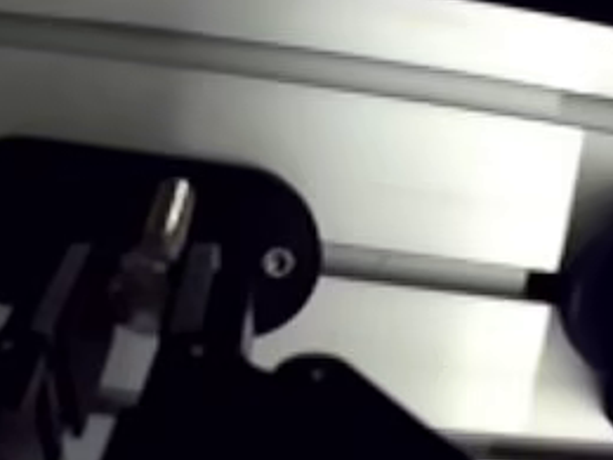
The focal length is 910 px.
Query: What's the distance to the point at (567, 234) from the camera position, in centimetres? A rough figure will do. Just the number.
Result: 24
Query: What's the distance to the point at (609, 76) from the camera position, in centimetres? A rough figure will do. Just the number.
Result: 24
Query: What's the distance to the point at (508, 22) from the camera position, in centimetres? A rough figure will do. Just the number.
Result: 23
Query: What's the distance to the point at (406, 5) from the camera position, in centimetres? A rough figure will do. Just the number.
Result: 23
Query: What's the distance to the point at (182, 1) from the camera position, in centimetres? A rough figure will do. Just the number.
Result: 23
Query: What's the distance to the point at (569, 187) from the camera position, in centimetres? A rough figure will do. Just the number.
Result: 24
